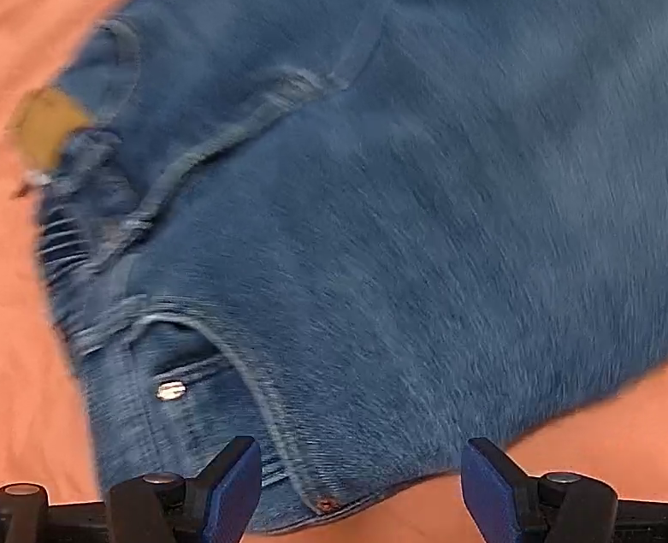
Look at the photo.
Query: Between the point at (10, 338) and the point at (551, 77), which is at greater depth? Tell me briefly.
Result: The point at (10, 338), it's more distant.
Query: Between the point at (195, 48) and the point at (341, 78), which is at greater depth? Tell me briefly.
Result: The point at (195, 48), it's more distant.
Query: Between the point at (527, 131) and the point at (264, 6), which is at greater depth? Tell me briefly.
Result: The point at (264, 6), it's more distant.
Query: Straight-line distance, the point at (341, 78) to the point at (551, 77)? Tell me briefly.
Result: About 89 millimeters apart.
